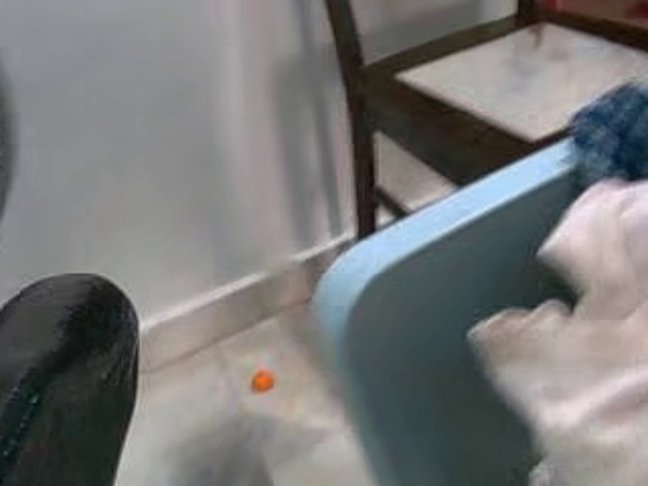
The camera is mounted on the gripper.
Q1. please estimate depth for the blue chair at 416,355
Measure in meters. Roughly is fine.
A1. 0.42 meters

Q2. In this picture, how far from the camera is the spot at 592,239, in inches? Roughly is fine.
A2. 13 inches

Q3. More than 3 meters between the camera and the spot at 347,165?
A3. no

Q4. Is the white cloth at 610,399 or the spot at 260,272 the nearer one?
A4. the white cloth at 610,399

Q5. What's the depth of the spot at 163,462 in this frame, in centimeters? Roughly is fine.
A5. 112 centimeters

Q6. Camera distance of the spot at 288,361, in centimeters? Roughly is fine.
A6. 125 centimeters

